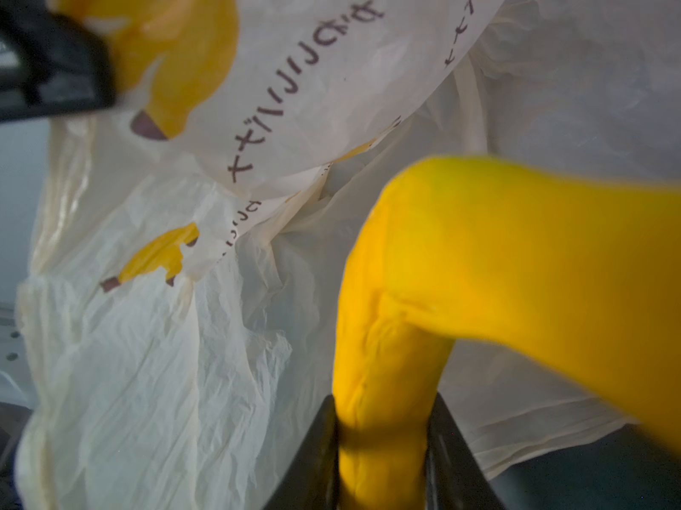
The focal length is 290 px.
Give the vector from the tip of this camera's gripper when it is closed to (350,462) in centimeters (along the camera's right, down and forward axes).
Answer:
(-0.9, -0.3, -2.8)

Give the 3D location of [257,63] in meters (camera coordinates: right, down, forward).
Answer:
(-0.021, -0.046, 0.076)

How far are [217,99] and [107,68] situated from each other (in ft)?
0.070

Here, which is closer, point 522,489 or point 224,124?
point 224,124

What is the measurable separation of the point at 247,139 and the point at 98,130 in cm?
3.4

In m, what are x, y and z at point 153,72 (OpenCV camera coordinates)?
(-0.043, -0.040, 0.072)

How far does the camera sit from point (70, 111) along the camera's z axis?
72mm

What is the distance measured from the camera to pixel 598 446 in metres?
0.133

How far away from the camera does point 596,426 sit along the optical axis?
0.136 m

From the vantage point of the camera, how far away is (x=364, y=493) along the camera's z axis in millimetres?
62

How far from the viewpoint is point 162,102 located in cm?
7.7

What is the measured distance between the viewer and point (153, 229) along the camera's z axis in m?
0.105

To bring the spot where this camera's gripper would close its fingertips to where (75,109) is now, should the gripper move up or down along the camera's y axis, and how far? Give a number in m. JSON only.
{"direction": "up", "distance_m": 0.078}

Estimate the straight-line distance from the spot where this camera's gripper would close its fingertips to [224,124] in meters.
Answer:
0.094

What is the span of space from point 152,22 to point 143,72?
0.011 m

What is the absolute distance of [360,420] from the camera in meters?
0.070

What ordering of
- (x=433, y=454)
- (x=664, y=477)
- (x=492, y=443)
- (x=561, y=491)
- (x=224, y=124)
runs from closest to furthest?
(x=433, y=454) < (x=224, y=124) < (x=664, y=477) < (x=561, y=491) < (x=492, y=443)

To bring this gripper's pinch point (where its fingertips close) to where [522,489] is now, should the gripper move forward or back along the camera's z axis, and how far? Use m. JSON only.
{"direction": "forward", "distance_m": 0.055}

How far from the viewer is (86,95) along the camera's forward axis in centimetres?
7.0

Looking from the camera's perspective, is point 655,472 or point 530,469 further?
point 530,469

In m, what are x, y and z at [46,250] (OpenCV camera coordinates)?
(-0.075, -0.001, 0.085)

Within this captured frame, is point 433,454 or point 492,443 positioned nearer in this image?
point 433,454

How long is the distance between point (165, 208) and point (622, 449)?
226mm

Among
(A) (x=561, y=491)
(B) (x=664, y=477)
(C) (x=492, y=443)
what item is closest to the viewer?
(B) (x=664, y=477)

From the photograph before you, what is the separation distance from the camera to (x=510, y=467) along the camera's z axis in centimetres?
15.7

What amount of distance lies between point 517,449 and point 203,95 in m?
0.216

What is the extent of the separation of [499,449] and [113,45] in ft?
0.755
